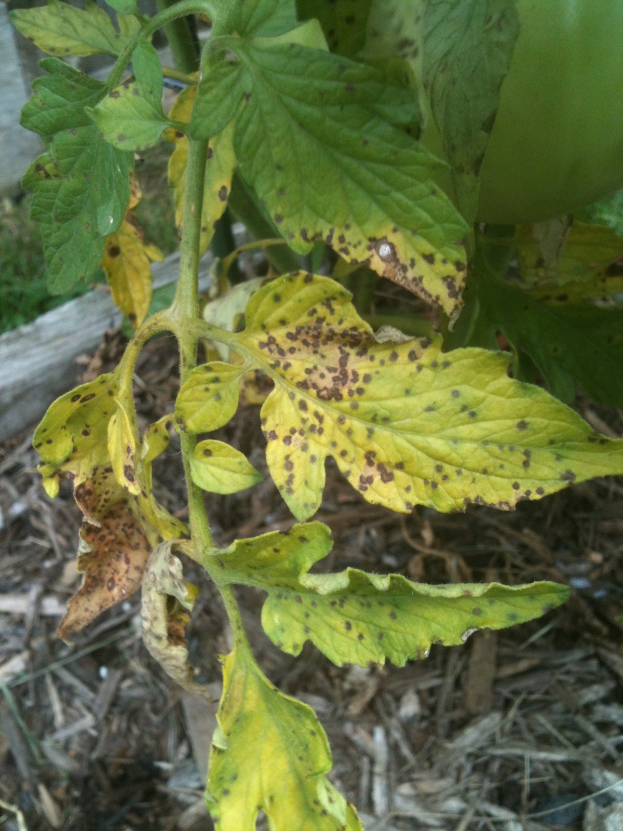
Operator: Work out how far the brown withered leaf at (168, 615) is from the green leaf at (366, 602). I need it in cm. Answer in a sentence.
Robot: distance from the brown withered leaf at (168, 615) to the green leaf at (366, 602) is roughly 5.8 centimetres
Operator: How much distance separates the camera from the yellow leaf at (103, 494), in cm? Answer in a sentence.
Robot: The distance between the lens and the yellow leaf at (103, 494) is 32.5 centimetres.
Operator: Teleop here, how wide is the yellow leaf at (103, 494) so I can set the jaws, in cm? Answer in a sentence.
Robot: A gripper closing on the yellow leaf at (103, 494) needs an opening of about 3.0 centimetres.
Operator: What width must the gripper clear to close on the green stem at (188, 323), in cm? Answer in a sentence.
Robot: Edge to edge, the green stem at (188, 323) spans 0.6 centimetres.
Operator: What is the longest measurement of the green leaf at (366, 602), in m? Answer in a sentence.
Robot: The object referred to as the green leaf at (366, 602) is roughly 0.087 metres long.
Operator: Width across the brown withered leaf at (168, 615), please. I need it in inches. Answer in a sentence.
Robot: The brown withered leaf at (168, 615) is approximately 0.5 inches in width.
